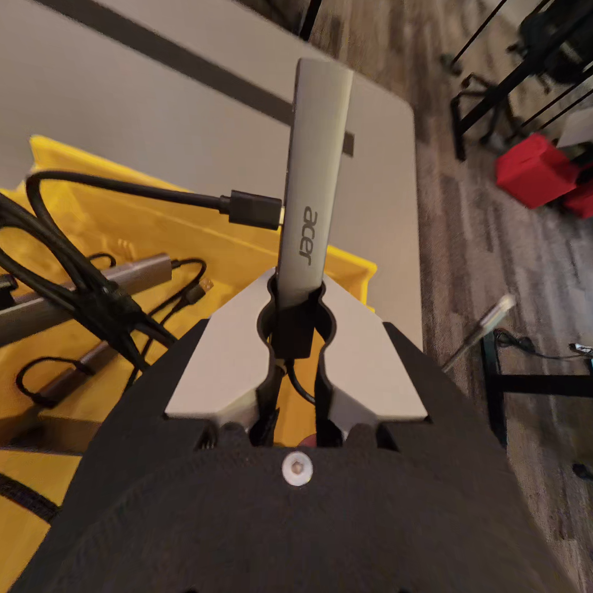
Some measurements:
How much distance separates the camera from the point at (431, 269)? Close to 54.8 in.
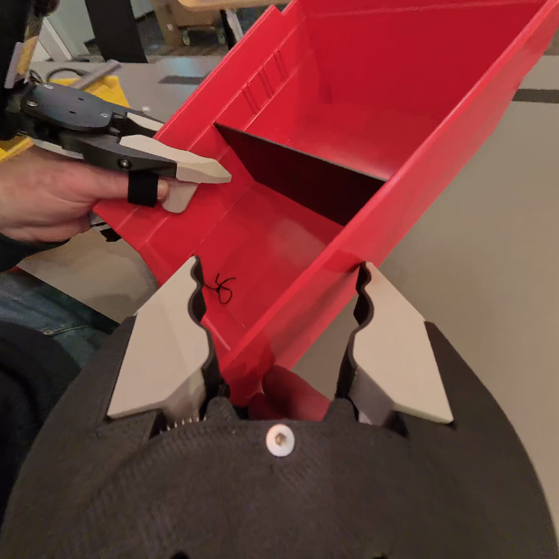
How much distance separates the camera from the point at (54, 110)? Close to 6.4 in.
